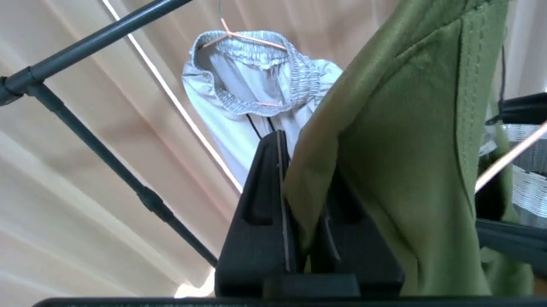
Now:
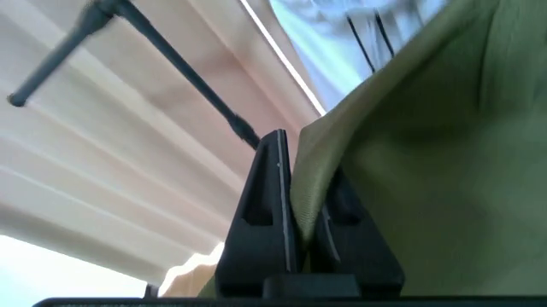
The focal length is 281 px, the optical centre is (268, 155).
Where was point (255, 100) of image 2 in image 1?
[168, 165]
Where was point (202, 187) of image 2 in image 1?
[103, 254]
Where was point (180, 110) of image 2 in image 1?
[85, 174]
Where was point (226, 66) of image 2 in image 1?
[140, 133]
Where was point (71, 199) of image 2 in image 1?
out of view
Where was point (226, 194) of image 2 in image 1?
[131, 260]
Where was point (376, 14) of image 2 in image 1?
[268, 117]
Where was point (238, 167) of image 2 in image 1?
[146, 231]
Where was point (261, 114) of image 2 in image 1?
[173, 178]
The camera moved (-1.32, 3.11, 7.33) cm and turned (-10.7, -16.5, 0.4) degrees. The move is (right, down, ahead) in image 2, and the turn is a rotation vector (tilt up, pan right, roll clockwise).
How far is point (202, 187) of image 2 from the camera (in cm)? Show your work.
Match in image 1: (103, 254)
Lens distortion: small
With the camera's turn undone = (103, 254) rotated by (10.7, 16.5, -0.4) degrees = (203, 191)
Disparity in y = 191 − 187 = 4 px, too small to triangulate
Depth by eye ≈ 111.3 cm
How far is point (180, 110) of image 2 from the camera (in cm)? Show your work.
Match in image 1: (85, 174)
Lens distortion: small
With the camera's turn undone = (85, 174) rotated by (10.7, 16.5, -0.4) degrees = (184, 123)
Disparity in y = 123 − 110 = 13 px
Pixels from centre = 123 − 155 = -32 px
Depth = (focal length × move down − pixels from centre × move ahead) ÷ disparity = (281 × 3.11 − (-32) × 7.33) ÷ 13 = (873.91 − (-234.56)) ÷ 13 = 1108.47 ÷ 13 = 85.3 cm
